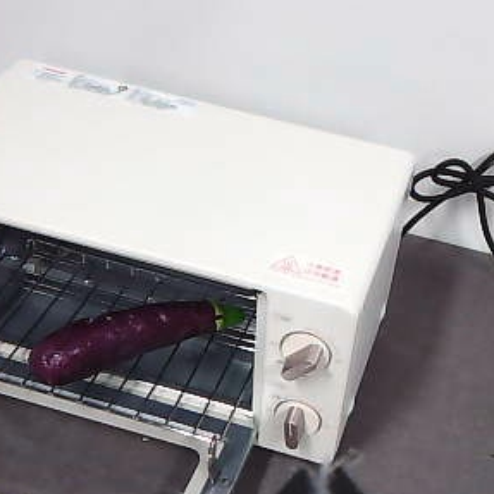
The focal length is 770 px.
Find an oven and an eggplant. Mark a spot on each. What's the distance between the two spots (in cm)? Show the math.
Oven: at (155, 169), depth ≈ 59.7 cm
Eggplant: at (123, 343), depth ≈ 59.3 cm
Difference in the image plane ≈ 13.6 cm
Depth difference = 59.7 - 59.3 = 0.4 cm
Straight-line distance = √(difference in the image plane² + depth difference²) = √(13.6² + 0.4²) = 13.6 cm
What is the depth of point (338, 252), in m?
0.55
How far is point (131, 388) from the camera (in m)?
0.65
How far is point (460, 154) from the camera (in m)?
0.83
